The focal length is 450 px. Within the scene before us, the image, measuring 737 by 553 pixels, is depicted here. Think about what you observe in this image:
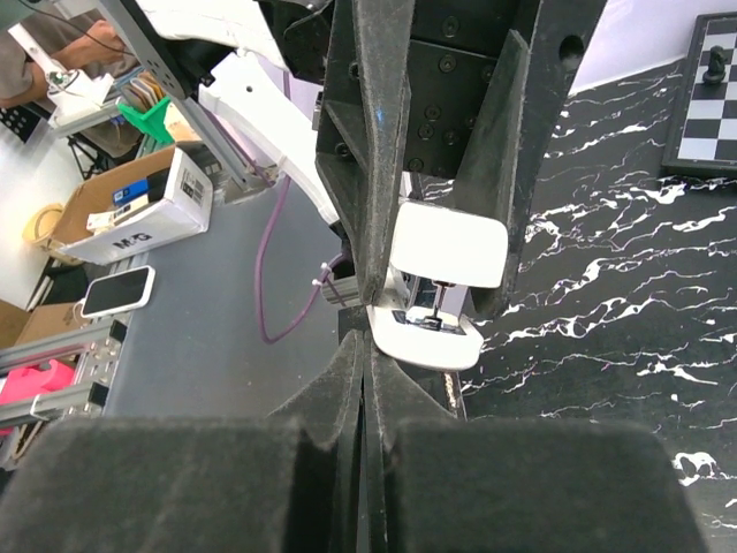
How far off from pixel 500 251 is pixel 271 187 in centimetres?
75.6

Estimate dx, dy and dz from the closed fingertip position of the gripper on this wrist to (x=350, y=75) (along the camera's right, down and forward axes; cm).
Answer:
(-0.5, -9.0, 0.4)

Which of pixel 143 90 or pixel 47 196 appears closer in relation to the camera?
pixel 143 90

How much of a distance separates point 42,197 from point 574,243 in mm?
2719

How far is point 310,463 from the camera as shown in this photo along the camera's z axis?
40mm

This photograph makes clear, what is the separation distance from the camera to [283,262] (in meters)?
0.70

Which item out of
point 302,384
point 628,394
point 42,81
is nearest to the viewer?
point 628,394

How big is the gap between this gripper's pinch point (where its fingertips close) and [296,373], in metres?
0.45

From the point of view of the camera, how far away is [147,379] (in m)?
0.67

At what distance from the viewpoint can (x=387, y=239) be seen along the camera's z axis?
12.0cm

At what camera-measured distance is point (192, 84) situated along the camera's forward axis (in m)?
0.44

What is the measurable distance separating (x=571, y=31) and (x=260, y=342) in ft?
1.85

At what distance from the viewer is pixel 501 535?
28 millimetres

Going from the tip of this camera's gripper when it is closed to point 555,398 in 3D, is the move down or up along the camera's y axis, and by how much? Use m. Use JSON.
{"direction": "down", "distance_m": 0.099}

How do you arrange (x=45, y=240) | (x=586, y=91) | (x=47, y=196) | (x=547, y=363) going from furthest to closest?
1. (x=47, y=196)
2. (x=45, y=240)
3. (x=586, y=91)
4. (x=547, y=363)

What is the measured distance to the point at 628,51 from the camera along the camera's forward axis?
0.69m

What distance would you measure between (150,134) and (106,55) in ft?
1.27

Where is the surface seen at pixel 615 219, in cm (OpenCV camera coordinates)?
(29.9, -7.5, 54.5)

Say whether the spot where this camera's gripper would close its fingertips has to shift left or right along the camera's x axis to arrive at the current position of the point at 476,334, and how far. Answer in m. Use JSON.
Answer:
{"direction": "right", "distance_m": 0.031}

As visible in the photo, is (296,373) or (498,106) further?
(296,373)

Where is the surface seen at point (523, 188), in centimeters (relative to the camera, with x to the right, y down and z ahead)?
(4.3, -2.6, 12.7)

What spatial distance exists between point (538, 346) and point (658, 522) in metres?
0.50

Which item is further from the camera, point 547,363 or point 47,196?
point 47,196

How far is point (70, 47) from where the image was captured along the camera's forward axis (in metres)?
1.09

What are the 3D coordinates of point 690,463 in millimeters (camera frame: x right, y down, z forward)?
(280, 159, 389)

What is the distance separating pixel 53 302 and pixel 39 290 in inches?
5.66

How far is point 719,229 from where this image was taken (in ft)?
1.62
